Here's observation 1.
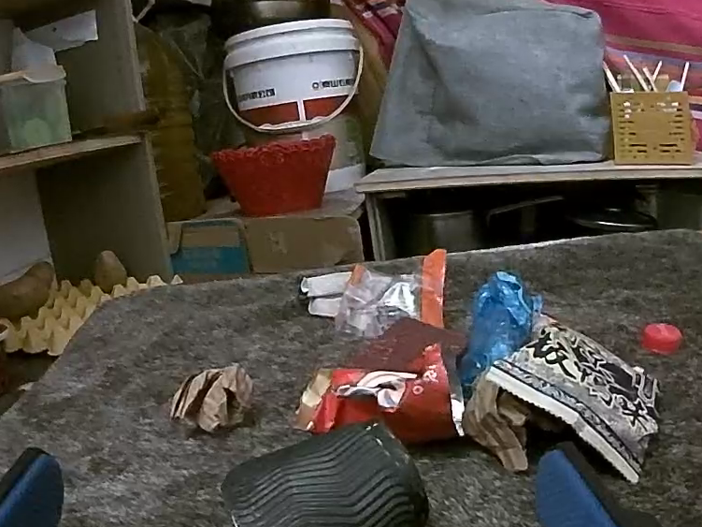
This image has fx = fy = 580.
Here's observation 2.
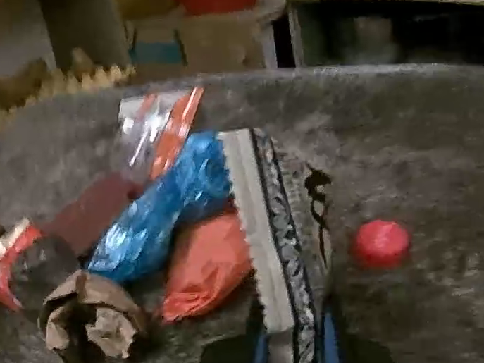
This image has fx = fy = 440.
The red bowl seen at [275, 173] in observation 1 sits 100.3 cm from the camera.
